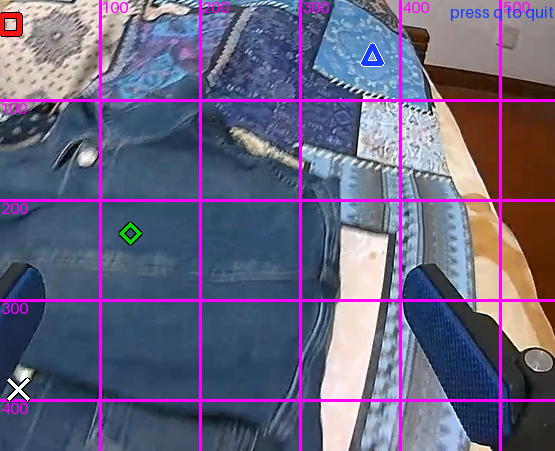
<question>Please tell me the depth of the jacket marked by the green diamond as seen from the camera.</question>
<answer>34.0 cm</answer>
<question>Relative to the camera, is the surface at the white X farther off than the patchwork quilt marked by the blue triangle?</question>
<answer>nope</answer>
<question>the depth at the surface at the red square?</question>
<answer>52.6 cm</answer>
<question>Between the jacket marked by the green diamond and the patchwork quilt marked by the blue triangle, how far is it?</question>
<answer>51.0 cm</answer>
